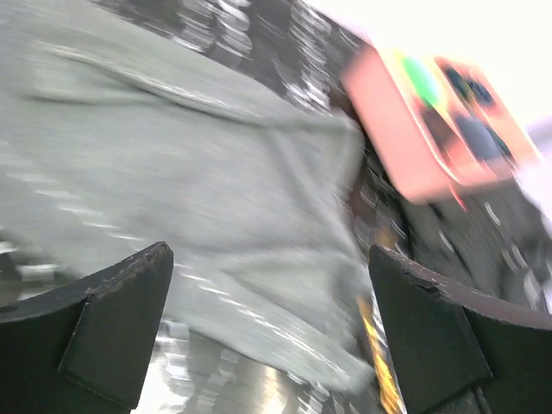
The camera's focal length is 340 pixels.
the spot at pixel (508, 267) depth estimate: 528 mm
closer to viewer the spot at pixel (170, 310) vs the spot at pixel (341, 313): the spot at pixel (170, 310)
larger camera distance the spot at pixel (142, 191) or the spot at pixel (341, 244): the spot at pixel (341, 244)
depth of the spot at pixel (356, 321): 400 mm
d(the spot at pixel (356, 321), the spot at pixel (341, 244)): 93 mm
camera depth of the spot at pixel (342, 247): 423 mm
